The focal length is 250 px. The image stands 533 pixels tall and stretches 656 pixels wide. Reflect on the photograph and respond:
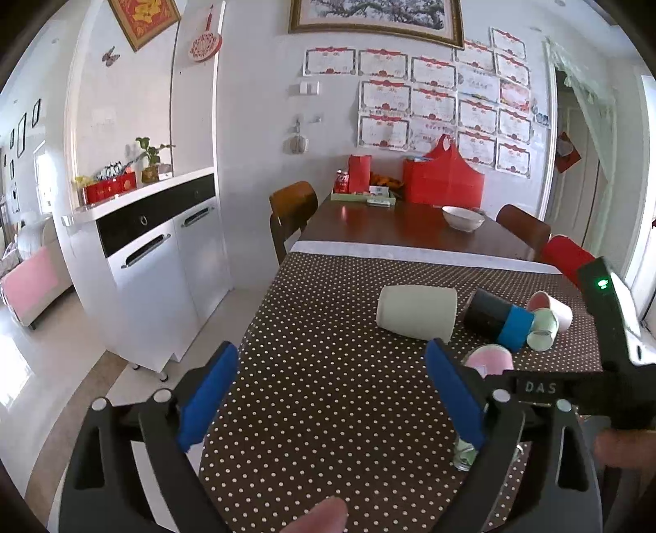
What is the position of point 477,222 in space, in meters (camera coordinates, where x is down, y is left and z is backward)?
(-0.189, -0.535, -0.789)

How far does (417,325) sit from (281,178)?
1.299 m

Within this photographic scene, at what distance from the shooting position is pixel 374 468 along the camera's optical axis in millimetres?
190

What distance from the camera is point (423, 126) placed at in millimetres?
1151

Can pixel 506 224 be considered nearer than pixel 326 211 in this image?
No

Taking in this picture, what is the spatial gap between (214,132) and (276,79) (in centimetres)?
49.0

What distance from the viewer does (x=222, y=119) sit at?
1.220 meters

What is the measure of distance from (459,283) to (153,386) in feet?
4.667

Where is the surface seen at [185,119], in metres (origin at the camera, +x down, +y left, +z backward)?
(-0.986, 0.920, -1.184)

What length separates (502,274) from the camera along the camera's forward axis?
541mm

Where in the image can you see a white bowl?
[463, 216]

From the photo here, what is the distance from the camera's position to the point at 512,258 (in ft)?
2.094

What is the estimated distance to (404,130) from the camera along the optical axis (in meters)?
1.180

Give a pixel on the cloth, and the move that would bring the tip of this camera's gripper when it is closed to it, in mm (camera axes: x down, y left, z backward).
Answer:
(328, 369), offset (86, 2, -176)

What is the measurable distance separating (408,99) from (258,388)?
1.461 m

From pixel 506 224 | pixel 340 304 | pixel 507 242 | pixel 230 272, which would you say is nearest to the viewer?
pixel 340 304

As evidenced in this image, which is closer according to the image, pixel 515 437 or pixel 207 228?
pixel 515 437

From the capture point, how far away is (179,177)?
3.377ft

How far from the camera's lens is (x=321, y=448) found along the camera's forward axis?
20.9cm

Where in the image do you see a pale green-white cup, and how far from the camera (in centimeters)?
[417,312], 32.2 centimeters
